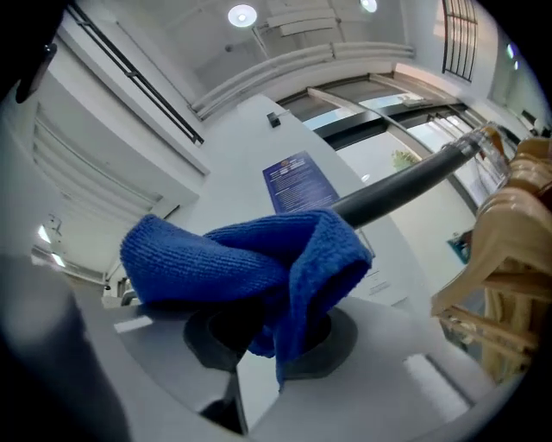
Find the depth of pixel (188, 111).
Around 1778 millimeters.
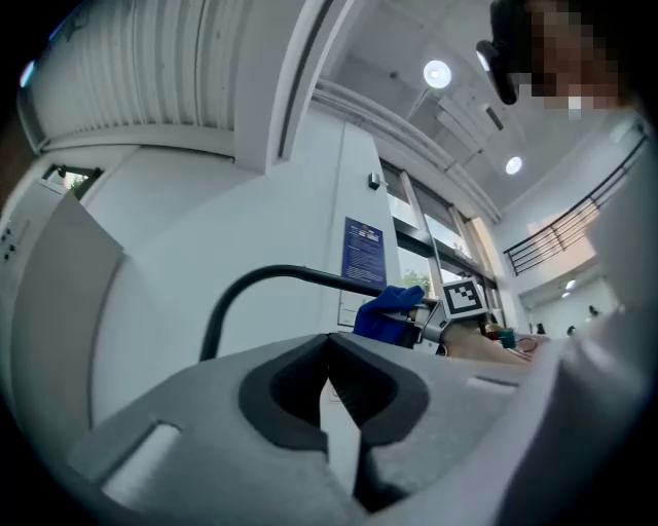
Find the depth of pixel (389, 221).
Around 1171 millimeters.
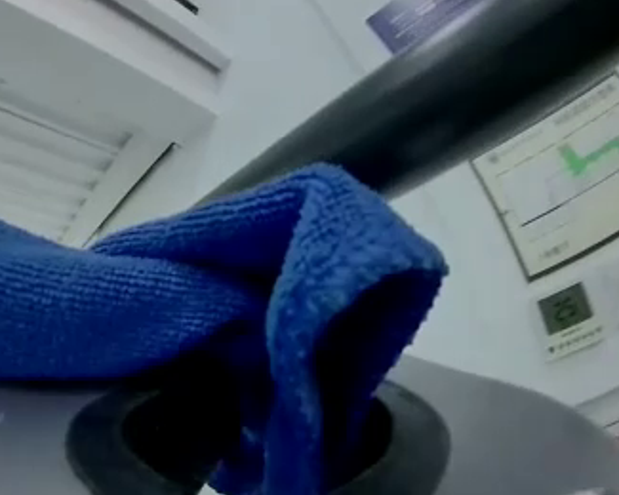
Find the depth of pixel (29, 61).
Around 528 millimeters.
